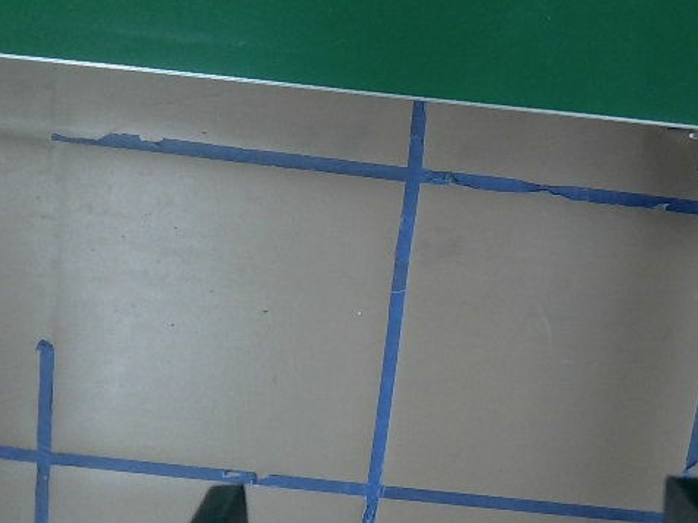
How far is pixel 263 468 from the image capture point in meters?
0.522

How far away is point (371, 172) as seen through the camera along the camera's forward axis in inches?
18.82

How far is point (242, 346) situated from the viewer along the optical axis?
19.93 inches

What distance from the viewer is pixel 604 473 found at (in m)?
0.509

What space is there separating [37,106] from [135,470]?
274 millimetres

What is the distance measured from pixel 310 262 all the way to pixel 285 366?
8.0 cm

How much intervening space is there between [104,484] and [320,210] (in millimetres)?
266

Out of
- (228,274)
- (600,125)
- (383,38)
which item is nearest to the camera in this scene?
(383,38)

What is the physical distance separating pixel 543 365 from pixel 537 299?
50 mm

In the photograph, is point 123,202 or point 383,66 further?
point 123,202

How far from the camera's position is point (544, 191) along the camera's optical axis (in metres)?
0.473

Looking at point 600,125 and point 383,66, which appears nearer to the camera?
point 383,66

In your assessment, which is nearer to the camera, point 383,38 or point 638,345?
point 383,38

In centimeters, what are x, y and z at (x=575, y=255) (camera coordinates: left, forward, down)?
(-16.3, 48.0, -0.4)

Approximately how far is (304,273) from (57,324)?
18.2 cm

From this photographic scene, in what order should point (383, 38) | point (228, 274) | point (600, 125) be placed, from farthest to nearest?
point (228, 274)
point (600, 125)
point (383, 38)

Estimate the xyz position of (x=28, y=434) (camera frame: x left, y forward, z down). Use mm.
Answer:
(237, 528, 129)

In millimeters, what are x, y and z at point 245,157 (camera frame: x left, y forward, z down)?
(72, 481, -73)

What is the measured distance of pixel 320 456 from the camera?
518 millimetres

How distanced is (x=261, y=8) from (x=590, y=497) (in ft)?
1.374

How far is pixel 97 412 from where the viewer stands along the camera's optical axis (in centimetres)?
52.1

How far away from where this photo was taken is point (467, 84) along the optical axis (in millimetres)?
391

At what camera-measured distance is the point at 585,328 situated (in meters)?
0.490
